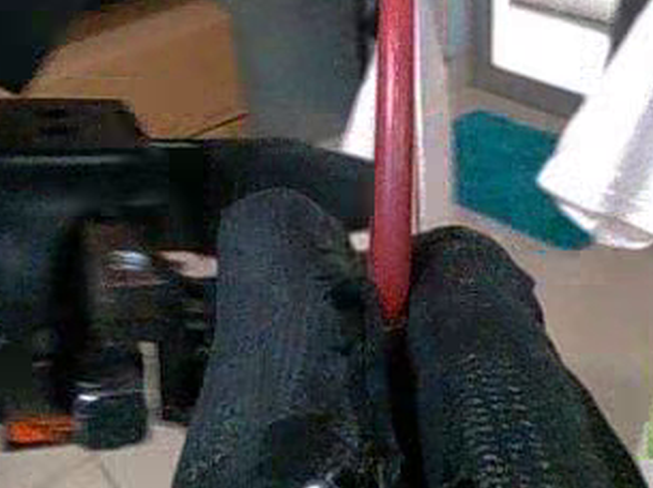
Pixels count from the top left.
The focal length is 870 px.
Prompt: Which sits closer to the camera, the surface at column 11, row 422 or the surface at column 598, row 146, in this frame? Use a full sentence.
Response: Looking at the surface at column 11, row 422 and the surface at column 598, row 146, what sits nearer the lens is the surface at column 11, row 422.

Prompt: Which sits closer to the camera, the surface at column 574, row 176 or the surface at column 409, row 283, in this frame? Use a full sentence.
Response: Looking at the surface at column 574, row 176 and the surface at column 409, row 283, what sits nearer the lens is the surface at column 409, row 283.

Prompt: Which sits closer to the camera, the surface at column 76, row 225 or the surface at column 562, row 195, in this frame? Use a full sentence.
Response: Looking at the surface at column 76, row 225 and the surface at column 562, row 195, what sits nearer the lens is the surface at column 76, row 225.

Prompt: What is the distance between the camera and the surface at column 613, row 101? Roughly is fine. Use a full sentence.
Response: The distance from the camera to the surface at column 613, row 101 is 60 centimeters.

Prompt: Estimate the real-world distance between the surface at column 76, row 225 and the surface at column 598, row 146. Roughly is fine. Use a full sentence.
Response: The distance of the surface at column 76, row 225 from the surface at column 598, row 146 is about 51 centimeters.

